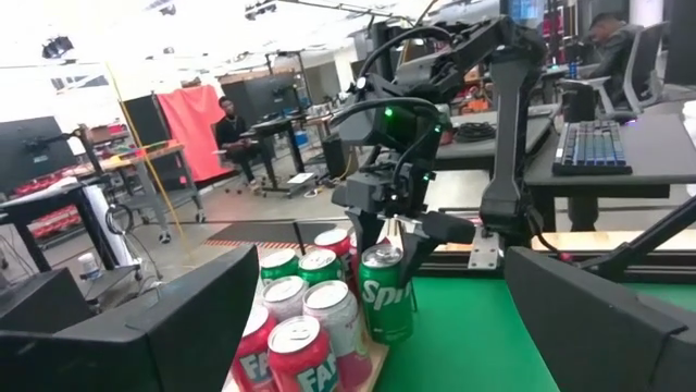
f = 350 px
Turned upside down, would this picture show the green Sprite can at [278, 265] on the gripper's left? No.
If you cropped rows off the bottom of the photo one at a time, which of the green Sprite can at [278, 265] or the red can at [252, 375] would disappear first? The red can.
Which of the green Sprite can at [278, 265] or the red can at [252, 375] survives longer if the picture is cropped downward from its top? The red can.
